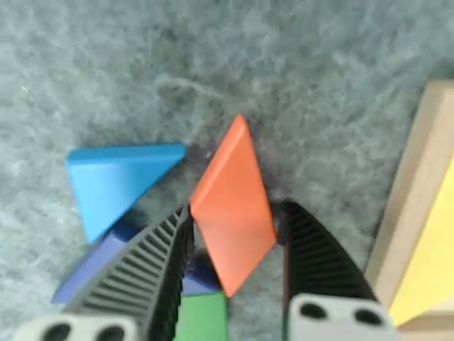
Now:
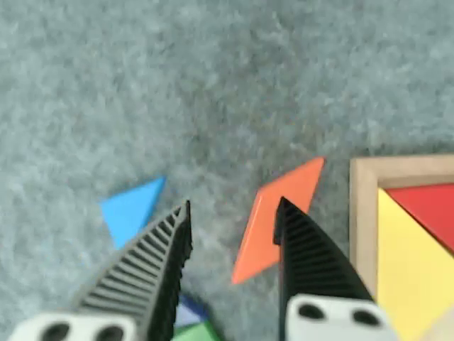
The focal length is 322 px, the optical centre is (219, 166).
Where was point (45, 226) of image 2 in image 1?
out of view
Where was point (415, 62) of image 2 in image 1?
out of view
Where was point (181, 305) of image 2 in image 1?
hidden
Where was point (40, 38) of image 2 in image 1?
out of view
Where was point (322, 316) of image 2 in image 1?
on the gripper
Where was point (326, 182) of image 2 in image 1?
[378, 117]
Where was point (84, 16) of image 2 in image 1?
out of view
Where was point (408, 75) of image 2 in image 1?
out of view
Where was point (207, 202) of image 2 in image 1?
[187, 137]
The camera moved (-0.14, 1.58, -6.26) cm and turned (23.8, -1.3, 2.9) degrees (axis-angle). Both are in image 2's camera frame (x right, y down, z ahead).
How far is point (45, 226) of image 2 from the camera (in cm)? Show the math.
Same point in image 1: out of view, so can't triangulate
Estimated depth ≈ 16.2 cm
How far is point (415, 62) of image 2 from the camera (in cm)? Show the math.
Same point in image 1: out of view, so can't triangulate
Estimated depth ≈ 15.3 cm
